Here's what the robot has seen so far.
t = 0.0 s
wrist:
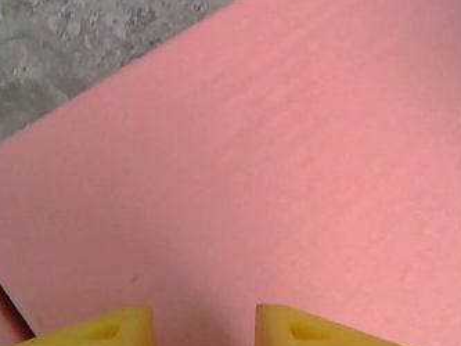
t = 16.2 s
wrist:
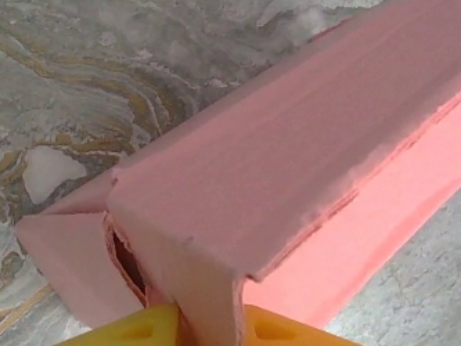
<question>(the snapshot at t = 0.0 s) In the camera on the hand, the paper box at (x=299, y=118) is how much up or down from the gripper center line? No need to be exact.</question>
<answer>In the gripper's frame, the paper box at (x=299, y=118) sits relative to its pointing line, up or down, at 1 inch up.</answer>
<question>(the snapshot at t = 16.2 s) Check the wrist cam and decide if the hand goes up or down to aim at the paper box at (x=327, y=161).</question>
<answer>For the fingers to point right at the paper box at (x=327, y=161), the wrist-cam view says move up.</answer>
